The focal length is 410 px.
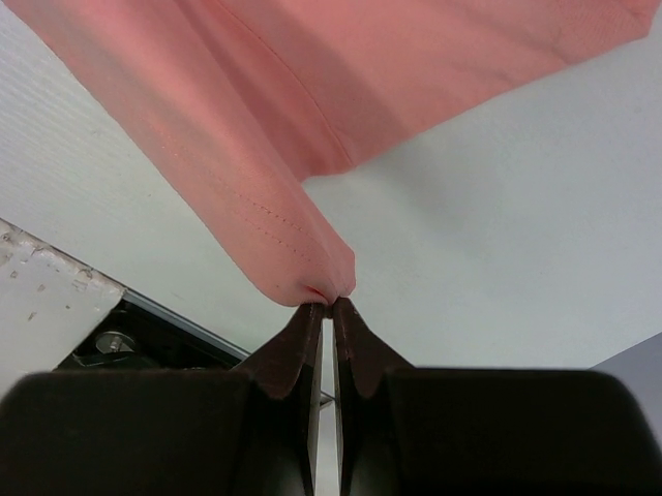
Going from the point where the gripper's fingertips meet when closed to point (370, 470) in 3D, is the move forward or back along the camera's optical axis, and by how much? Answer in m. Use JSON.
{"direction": "back", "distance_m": 0.097}

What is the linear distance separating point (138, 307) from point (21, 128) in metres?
0.133

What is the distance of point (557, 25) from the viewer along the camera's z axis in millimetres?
192

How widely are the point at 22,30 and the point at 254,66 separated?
105 millimetres

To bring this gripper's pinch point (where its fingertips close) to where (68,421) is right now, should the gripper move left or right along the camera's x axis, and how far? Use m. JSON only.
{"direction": "left", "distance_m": 0.020}

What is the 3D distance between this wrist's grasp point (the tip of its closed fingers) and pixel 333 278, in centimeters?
0.9

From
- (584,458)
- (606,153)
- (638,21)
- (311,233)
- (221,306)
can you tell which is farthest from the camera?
(221,306)

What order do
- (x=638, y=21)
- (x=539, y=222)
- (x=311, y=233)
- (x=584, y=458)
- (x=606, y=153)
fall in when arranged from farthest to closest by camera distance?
(x=539, y=222), (x=606, y=153), (x=638, y=21), (x=311, y=233), (x=584, y=458)

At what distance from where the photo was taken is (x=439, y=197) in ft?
0.821

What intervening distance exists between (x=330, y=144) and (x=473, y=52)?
0.084m

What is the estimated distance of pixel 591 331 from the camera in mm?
340

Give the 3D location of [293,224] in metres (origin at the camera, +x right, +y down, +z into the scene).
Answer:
(-0.012, -0.008, 0.146)

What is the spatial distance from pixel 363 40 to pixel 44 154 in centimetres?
18.0

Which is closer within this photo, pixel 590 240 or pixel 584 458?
pixel 584 458

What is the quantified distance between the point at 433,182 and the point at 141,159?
0.168 meters

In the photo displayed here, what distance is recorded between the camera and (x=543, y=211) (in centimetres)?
26.1

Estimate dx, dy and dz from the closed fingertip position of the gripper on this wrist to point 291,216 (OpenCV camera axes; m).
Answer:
(-0.013, -0.031, -0.004)

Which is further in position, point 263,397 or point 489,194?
point 489,194

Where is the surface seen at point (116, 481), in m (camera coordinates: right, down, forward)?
(-0.015, 0.017, 0.029)

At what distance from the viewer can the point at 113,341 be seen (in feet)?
0.979

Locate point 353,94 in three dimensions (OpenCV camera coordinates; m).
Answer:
(0.013, -0.078, 0.209)

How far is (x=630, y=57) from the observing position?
206 millimetres

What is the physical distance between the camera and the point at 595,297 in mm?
314

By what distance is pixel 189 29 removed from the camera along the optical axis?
0.177m

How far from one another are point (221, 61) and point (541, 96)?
0.166m

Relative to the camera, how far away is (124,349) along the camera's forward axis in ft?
0.999

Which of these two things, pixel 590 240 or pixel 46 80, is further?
pixel 590 240
